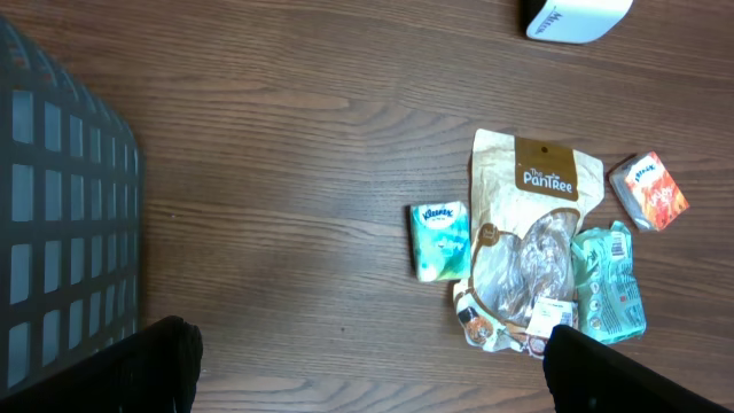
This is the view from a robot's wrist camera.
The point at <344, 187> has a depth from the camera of 37.9 cm.
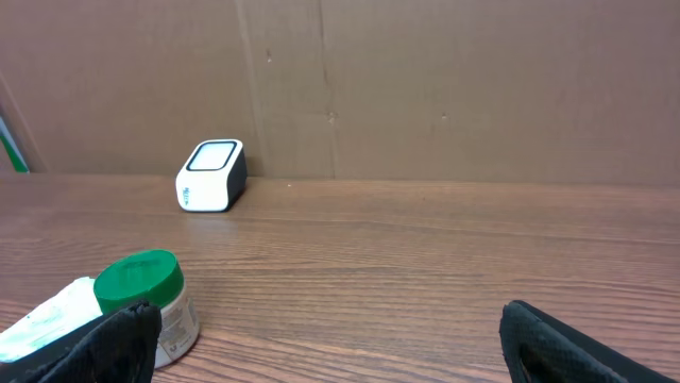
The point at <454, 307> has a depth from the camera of 34.0 cm.
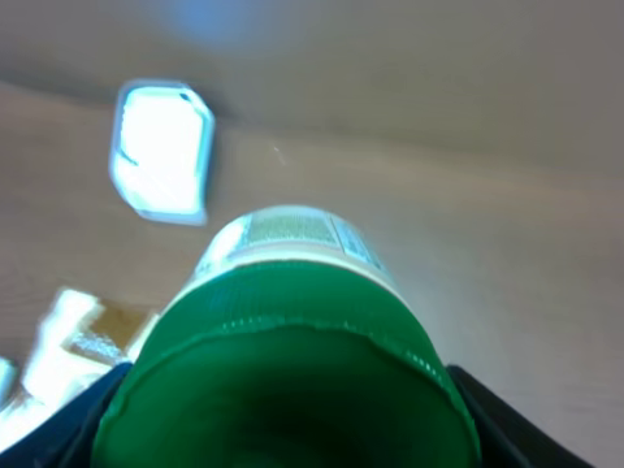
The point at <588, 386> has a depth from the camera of 40.9 cm.
